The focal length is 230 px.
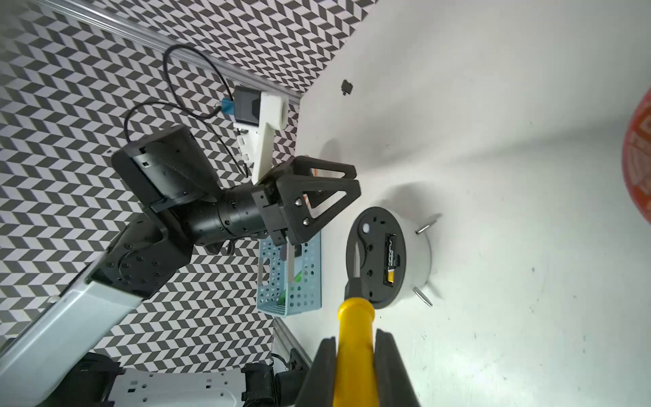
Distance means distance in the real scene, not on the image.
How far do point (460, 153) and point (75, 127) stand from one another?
0.774 meters

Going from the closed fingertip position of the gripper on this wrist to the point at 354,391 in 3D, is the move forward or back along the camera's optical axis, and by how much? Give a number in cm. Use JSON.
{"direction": "back", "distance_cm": 3.4}

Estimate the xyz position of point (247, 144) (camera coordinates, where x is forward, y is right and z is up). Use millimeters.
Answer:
(228, -85, 60)

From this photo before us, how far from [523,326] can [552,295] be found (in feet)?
0.102

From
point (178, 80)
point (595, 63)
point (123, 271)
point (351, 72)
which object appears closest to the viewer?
point (595, 63)

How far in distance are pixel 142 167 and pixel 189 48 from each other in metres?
0.539

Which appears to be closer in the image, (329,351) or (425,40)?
(329,351)

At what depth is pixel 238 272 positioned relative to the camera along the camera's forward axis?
0.687 metres

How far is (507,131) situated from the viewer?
0.199 meters

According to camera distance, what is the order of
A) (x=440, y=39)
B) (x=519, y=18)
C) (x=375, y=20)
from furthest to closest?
1. (x=375, y=20)
2. (x=440, y=39)
3. (x=519, y=18)

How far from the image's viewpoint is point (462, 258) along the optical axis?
0.718ft

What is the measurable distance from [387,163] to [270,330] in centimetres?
66.1

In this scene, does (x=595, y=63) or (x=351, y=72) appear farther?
(x=351, y=72)

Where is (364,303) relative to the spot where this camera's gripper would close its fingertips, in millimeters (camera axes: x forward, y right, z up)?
(3, 13, 13)

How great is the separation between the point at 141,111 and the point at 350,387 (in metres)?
0.757

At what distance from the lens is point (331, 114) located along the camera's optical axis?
1.604 ft

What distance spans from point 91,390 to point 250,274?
1.349ft

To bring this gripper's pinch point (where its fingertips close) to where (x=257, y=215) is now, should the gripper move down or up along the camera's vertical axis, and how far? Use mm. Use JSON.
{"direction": "up", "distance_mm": 44}

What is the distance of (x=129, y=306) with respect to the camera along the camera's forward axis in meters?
0.246

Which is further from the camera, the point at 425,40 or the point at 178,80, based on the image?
the point at 178,80

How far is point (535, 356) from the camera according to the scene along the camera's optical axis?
166 millimetres

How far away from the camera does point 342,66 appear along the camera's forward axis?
18.56 inches

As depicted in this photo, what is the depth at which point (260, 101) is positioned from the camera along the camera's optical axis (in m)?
0.209

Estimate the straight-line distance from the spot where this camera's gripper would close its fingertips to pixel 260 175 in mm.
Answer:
168

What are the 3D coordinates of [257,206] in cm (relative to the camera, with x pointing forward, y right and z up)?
(22.1, -7.2, 0.1)

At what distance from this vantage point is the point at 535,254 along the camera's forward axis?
0.173 m

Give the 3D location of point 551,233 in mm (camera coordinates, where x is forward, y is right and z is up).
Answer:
(166, 160, -17)
